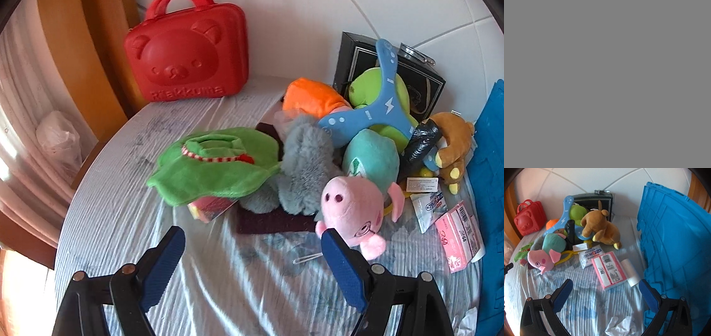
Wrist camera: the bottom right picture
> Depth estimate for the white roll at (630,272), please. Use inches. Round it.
Approx. 10 in
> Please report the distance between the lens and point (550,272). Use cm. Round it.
Approx. 28 cm
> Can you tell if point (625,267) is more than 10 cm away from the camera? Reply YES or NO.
YES
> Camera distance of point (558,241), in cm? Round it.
Approx. 27 cm
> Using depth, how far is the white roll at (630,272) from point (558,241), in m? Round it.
Approx. 0.29 m
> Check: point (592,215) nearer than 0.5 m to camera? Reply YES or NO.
YES
